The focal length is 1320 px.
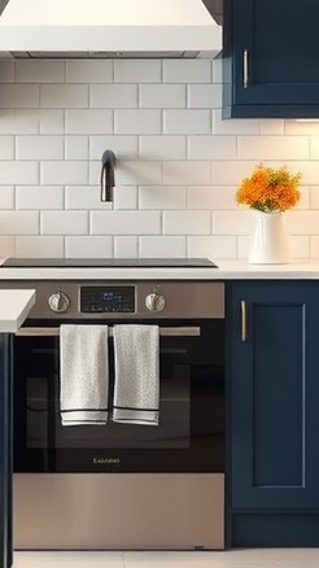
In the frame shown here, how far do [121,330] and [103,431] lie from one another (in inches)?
14.1

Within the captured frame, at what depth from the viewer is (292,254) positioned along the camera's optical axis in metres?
5.20

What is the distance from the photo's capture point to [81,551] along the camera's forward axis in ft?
15.4

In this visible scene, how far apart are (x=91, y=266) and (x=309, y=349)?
820 millimetres

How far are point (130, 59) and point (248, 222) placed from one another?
792 mm

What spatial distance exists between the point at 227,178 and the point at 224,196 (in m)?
0.07

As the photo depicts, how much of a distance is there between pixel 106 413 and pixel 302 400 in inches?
27.1

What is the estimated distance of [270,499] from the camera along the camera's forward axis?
470 cm

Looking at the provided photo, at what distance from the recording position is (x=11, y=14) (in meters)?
4.62

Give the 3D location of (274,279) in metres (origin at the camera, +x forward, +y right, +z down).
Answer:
(4.62, 0.40, -0.02)

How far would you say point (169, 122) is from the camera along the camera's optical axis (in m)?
5.18

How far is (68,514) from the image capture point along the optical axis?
15.3 ft

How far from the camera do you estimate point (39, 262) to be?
4853mm

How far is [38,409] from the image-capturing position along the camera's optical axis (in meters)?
4.64

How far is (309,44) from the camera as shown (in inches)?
190

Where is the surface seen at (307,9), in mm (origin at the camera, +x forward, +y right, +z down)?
(4795, 543, -1001)

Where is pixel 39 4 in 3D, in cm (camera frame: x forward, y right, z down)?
(463, -42, -99)

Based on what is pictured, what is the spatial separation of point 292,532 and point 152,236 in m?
1.25
